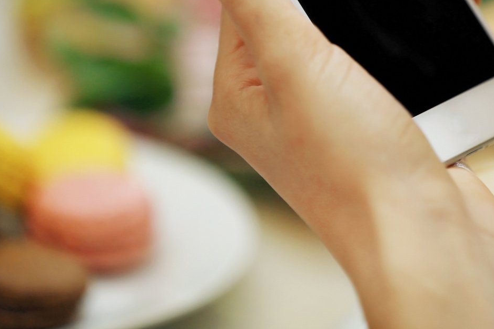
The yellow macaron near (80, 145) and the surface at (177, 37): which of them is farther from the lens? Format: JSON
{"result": "surface at (177, 37)"}
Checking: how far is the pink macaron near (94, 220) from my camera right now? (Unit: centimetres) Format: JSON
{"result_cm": 43.3}
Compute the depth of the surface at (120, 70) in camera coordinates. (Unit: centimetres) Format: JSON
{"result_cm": 53.2}
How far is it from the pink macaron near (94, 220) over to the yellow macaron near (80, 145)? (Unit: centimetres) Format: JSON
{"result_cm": 4.2}
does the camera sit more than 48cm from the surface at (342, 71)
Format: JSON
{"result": false}
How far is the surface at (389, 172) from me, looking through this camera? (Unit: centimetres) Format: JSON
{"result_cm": 29.3}
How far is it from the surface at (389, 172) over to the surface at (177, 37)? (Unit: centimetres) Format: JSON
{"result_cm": 26.8}
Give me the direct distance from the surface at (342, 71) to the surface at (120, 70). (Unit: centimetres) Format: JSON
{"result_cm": 25.2}
